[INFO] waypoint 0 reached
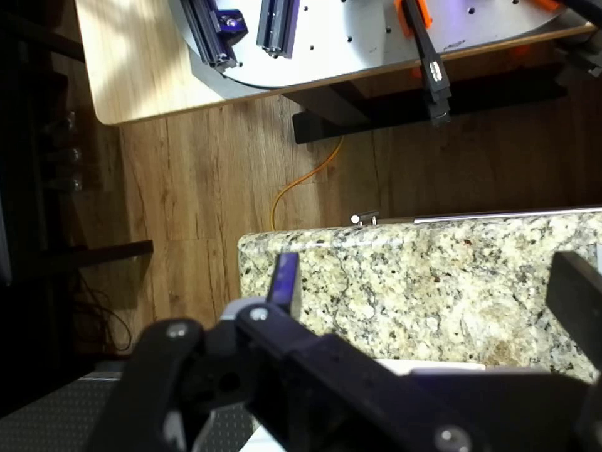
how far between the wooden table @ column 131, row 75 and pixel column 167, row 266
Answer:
0.975 metres
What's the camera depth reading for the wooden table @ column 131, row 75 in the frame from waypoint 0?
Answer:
0.562 metres
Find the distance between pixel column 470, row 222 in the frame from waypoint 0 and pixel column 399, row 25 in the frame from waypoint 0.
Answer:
0.209 metres
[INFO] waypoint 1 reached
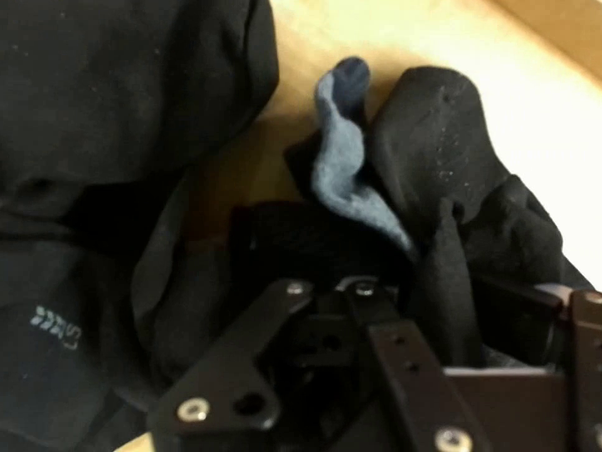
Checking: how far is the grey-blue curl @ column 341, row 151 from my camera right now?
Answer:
0.151 metres
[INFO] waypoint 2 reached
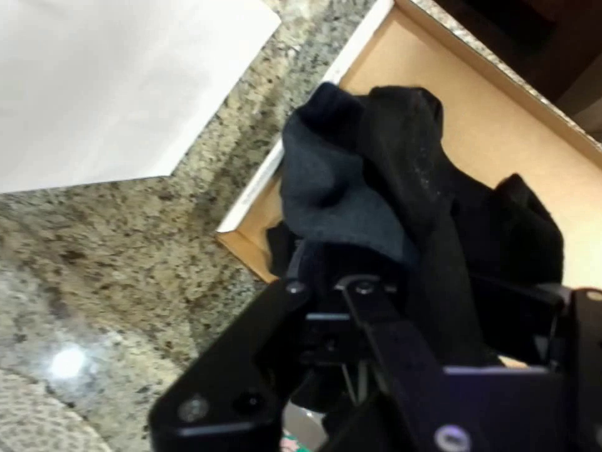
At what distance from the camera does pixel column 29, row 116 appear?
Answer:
0.319 metres
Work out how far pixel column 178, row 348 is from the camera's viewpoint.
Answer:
0.556 metres
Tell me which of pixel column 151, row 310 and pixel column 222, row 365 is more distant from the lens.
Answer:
pixel column 151, row 310
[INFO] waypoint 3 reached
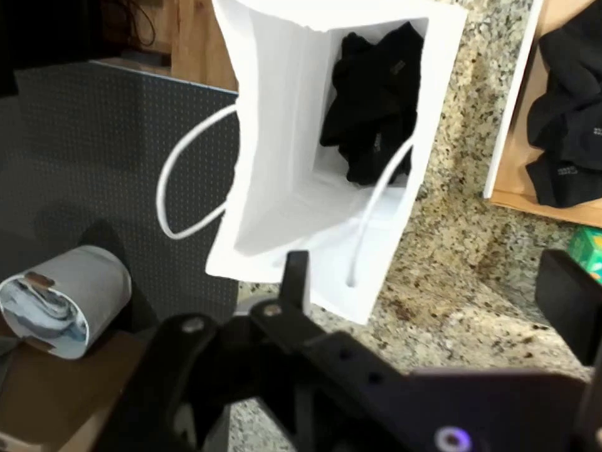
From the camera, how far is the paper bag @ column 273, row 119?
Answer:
0.427 metres
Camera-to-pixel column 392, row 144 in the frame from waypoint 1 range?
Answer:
0.154 metres
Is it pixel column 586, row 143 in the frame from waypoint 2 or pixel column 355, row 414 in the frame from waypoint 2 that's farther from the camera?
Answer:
pixel column 586, row 143 in the frame from waypoint 2
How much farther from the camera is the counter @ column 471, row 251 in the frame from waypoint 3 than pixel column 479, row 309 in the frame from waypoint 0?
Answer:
0.288 metres
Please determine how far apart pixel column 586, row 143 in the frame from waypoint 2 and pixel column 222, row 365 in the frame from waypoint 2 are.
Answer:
0.461 metres
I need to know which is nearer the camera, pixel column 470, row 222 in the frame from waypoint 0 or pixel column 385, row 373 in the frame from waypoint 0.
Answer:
pixel column 385, row 373 in the frame from waypoint 0
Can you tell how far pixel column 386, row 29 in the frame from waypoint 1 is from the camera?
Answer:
0.194 metres
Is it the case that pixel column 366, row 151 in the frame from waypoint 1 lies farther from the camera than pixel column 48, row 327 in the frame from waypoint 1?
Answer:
no
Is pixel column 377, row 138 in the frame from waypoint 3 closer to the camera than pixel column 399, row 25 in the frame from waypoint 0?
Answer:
no
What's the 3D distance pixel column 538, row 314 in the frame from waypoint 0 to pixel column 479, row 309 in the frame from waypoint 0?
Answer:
0.046 metres
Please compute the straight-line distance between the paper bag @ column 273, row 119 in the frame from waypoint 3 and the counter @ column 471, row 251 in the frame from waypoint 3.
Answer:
0.387 metres
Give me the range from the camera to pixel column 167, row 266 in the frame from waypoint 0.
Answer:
1.464 metres
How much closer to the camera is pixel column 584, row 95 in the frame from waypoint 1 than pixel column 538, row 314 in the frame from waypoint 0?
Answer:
0.162 metres
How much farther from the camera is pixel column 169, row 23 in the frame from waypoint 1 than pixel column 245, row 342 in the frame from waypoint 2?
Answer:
0.084 metres
